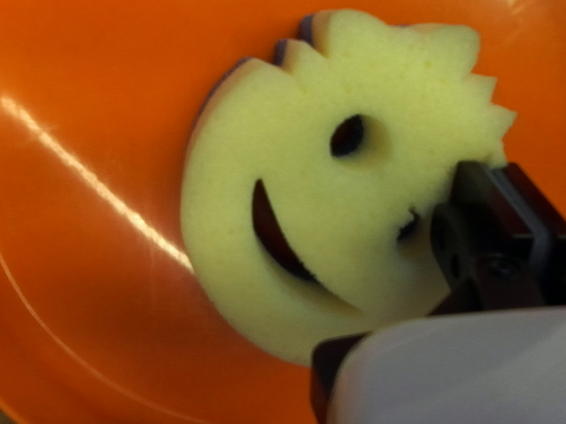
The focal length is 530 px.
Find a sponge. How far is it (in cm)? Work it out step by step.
Location: (342, 214)
Opposite edges: (259, 346), (402, 26)
Span in the image = √((402 - 259)² + (346 - 26)²) = 350 px
True span ≈ 10.3 cm
Depth = focal length · true span / span in the image = 530 · 10.3 / 350 = 15.6 cm
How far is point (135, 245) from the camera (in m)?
0.185
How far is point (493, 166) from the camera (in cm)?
14.8
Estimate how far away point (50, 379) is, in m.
0.187
